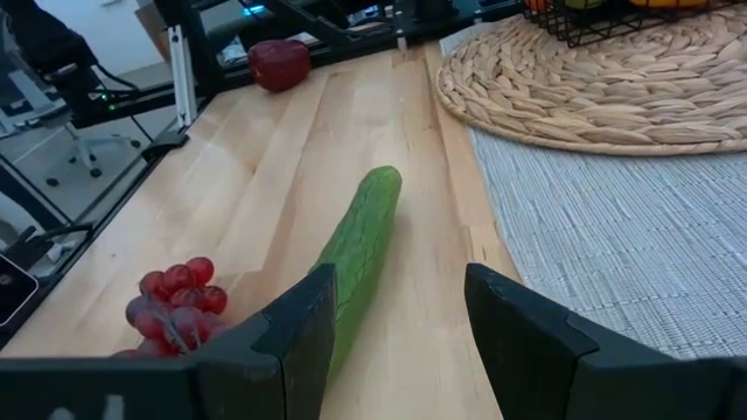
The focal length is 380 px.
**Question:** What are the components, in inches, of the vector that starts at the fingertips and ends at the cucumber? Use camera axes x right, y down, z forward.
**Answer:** (-0.8, 0.1, 4.0)

